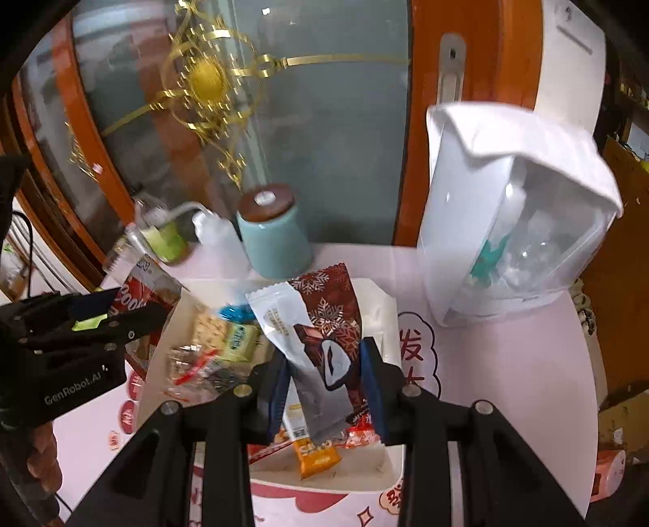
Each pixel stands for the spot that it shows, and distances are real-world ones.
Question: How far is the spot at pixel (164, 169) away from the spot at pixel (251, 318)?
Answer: approximately 36.8cm

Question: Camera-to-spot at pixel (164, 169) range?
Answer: approximately 39.7cm

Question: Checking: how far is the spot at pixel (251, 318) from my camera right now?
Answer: approximately 34.0cm

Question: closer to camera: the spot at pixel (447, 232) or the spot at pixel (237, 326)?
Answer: the spot at pixel (447, 232)

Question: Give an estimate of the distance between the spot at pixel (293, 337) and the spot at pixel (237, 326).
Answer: approximately 25.3cm

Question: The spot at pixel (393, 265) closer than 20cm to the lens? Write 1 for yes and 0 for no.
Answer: 0

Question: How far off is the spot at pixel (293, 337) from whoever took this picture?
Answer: approximately 10.6cm

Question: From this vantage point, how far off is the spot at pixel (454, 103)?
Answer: approximately 24.8cm

